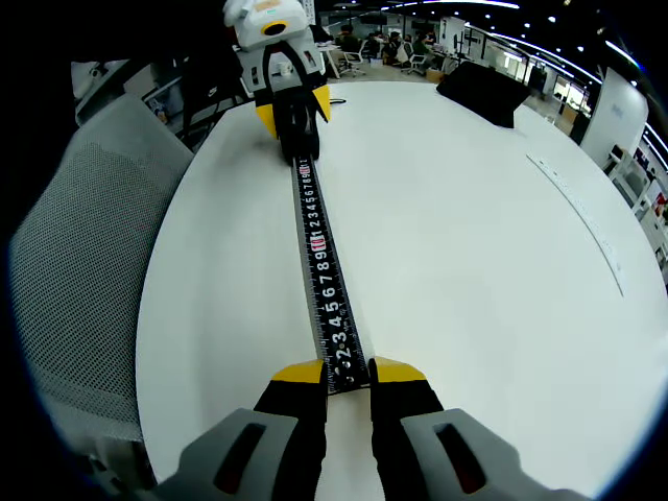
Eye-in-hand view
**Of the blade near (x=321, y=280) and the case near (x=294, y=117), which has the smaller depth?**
The blade is closer to the camera.

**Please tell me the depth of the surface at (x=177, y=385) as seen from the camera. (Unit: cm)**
I'd say 11.3 centimetres.

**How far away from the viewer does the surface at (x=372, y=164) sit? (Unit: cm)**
Roughly 23.3 centimetres.

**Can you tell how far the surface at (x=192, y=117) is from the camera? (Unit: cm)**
Maybe 75.6 centimetres.

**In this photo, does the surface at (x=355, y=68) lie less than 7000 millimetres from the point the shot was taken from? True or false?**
true

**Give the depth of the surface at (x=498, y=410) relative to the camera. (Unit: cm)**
It's 9.4 centimetres away.

